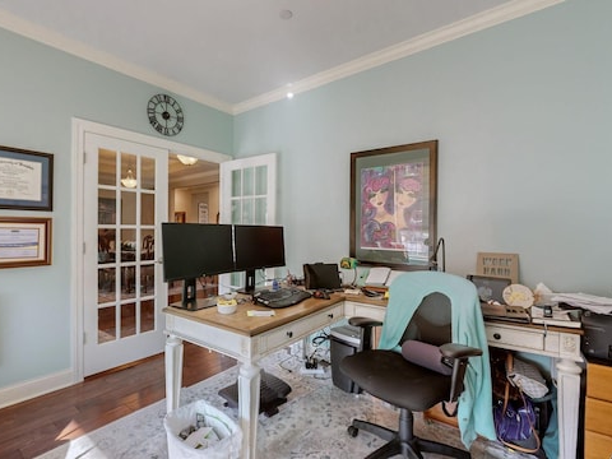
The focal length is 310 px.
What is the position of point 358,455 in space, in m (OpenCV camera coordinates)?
(0.27, 1.24, 1.76)

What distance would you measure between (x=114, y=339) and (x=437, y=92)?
3379mm

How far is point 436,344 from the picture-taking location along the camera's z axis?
5.95 ft

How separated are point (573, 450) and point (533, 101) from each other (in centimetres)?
198

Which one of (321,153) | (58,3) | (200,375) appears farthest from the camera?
(321,153)

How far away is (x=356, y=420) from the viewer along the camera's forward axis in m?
1.93

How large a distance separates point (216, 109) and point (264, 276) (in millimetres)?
1968

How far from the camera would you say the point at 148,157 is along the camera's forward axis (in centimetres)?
284

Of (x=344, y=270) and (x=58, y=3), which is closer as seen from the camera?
(x=58, y=3)

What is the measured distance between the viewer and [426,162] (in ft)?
8.33

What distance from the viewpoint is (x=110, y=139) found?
2.55 m

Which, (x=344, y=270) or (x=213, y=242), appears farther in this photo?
(x=344, y=270)

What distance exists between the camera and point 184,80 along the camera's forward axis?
2.96 metres

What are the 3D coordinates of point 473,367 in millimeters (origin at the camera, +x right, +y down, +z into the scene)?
(814, 688, 1668)

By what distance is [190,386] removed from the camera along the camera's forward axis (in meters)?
2.37

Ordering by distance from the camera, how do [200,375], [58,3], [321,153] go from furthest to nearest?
[321,153]
[200,375]
[58,3]

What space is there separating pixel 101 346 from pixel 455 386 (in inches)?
104

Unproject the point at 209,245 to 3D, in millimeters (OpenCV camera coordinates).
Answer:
(-603, 98, 1855)

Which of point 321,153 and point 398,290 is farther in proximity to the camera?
point 321,153

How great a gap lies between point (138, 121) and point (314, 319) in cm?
239

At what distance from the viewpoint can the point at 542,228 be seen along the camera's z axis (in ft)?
7.21

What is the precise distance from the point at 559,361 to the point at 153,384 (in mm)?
2650

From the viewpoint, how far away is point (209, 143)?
11.1 feet
